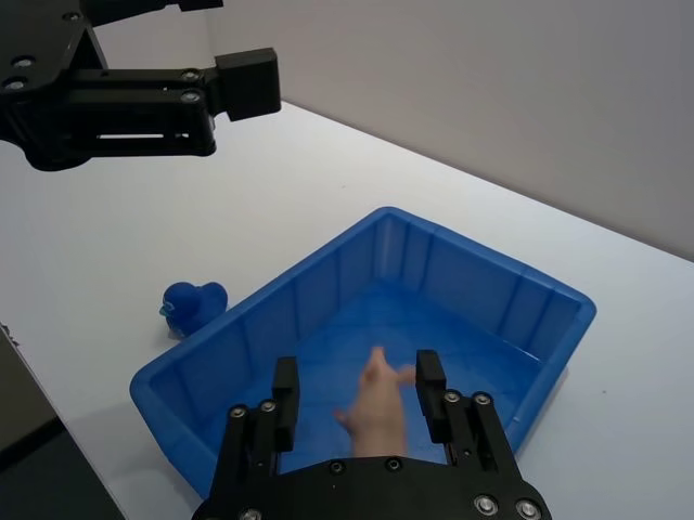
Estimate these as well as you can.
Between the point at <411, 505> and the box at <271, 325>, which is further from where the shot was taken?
The box at <271, 325> is more distant.

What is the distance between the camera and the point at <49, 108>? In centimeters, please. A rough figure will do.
Approximately 11 cm.

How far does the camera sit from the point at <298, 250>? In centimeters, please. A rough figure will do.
43 cm, roughly.

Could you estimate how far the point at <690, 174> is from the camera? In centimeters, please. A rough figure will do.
About 40 cm.

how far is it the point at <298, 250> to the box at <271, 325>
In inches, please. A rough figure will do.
Approximately 6 in.

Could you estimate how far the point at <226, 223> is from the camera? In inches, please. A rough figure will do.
Approximately 18 in.

